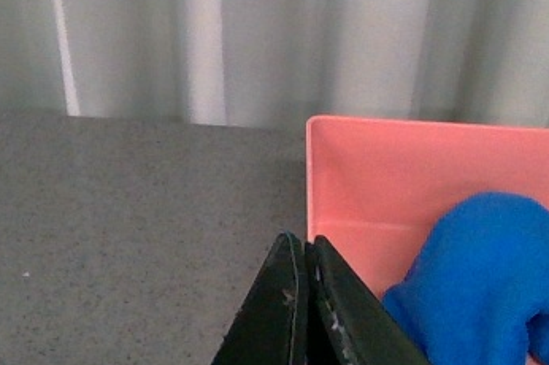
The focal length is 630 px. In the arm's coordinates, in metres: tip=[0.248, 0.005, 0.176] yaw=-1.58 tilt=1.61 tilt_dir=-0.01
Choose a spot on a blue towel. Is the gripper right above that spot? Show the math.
Blue towel: pixel (513, 302)
Going straight down, the gripper lands: below the picture
Gap right in the picture ≈ 0.155 m
Gap up in the picture ≈ 0.203 m
Picture right, in the arm's axes = (cos(yaw), sin(yaw)) = (cos(-1.58), sin(-1.58)) = (-0.009, -1.000)
Picture up, in the arm's axes = (-sin(yaw), cos(yaw)) = (1.000, -0.009)
Move = gap right × picture right + gap up × picture up = 0.155 × (-0.009, -1.000) + 0.203 × (1.000, -0.009) = (0.202, -0.157) m
Target = tip + move = (0.248, 0.005) + (0.202, -0.157) = (0.450, -0.152) m
Distance to move = √(0.202² + (-0.157)²) = 0.256 m
Lined up (within 0.02 m)? 0.256 ≥ 0.02, so no
